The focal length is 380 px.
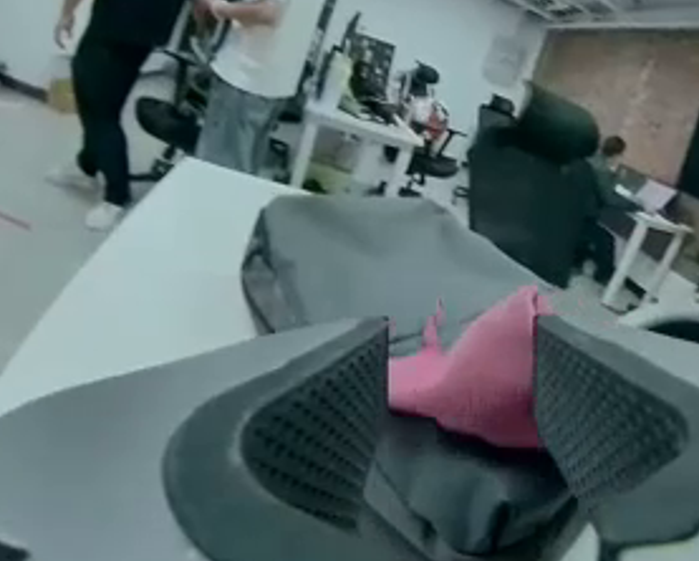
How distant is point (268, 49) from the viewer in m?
1.262

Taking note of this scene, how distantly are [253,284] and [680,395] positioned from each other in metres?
0.371

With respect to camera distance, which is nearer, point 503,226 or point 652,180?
point 503,226

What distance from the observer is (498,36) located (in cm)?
420.2

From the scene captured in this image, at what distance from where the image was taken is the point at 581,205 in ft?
3.302

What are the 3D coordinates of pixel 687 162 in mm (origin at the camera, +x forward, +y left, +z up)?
(2032, -2477, 689)

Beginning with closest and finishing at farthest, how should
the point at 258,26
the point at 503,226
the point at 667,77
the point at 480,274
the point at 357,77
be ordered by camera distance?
the point at 480,274 < the point at 503,226 < the point at 258,26 < the point at 357,77 < the point at 667,77

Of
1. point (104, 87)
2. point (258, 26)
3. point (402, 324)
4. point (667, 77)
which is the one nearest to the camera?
point (402, 324)

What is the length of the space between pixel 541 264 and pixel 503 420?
0.959m

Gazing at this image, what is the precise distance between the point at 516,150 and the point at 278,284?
2.461 feet

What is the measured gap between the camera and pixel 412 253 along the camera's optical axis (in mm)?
455

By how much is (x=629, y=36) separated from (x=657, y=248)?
8.381 feet

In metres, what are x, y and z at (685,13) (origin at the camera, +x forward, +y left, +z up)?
(2.100, -3.206, 2.371)

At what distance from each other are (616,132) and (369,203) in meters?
3.987

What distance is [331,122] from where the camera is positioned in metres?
1.757

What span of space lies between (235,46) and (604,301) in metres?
2.873

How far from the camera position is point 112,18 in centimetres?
126.4

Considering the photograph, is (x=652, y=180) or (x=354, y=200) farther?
(x=652, y=180)

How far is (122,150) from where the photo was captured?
1.723 m

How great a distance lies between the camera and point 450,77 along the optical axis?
4.557m

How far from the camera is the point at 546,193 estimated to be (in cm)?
93.8

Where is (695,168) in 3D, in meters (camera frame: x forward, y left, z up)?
(1.974, -2.482, 0.630)

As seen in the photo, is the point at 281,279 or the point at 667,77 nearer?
the point at 281,279
